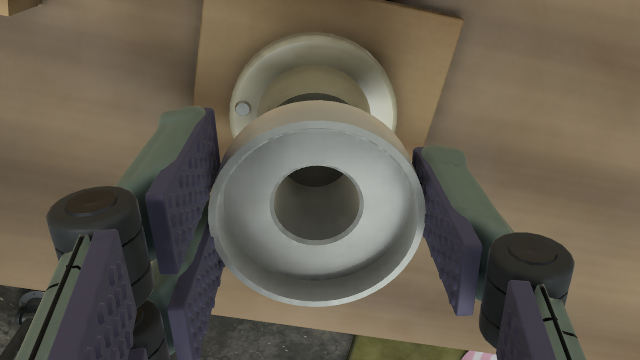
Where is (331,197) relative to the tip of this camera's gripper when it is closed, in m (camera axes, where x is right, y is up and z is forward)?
(0.004, 0.002, 0.031)

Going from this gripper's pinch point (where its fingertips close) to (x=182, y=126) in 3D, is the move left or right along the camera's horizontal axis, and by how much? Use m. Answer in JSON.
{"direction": "left", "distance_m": 0.032}

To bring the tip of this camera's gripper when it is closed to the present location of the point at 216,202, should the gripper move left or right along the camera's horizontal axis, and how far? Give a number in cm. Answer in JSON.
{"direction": "left", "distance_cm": 2.5}

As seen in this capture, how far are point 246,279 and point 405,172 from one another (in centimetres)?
5.0

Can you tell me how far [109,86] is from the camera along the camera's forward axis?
0.650 ft

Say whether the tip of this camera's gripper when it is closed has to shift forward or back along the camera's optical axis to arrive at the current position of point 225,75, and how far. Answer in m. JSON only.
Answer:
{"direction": "forward", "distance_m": 0.059}

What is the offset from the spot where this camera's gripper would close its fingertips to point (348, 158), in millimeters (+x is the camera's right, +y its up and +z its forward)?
(8, 13, 0)

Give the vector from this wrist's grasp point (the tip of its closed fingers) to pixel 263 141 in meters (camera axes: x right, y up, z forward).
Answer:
(-0.013, 0.017, -0.011)

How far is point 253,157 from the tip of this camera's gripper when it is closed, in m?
0.021

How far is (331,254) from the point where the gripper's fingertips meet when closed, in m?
0.019

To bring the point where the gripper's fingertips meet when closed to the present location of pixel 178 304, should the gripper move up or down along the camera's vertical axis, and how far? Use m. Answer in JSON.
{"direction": "down", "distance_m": 0.018}

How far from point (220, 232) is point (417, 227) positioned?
5.0 centimetres

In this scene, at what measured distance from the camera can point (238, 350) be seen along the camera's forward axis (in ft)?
4.378

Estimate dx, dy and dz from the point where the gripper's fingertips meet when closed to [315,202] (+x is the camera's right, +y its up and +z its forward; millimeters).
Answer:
(-1, 1, 31)

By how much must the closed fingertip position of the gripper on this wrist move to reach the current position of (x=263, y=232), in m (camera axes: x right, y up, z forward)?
(-0.015, -0.006, 0.010)

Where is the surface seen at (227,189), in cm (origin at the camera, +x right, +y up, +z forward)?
(-2.4, -0.2, 13.6)

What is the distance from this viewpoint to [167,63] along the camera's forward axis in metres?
0.195

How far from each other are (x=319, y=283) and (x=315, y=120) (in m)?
0.052

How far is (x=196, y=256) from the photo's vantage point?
12.3 centimetres

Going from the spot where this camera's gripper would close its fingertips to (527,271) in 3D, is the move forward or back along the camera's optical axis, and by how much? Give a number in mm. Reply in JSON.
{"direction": "back", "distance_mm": 40}
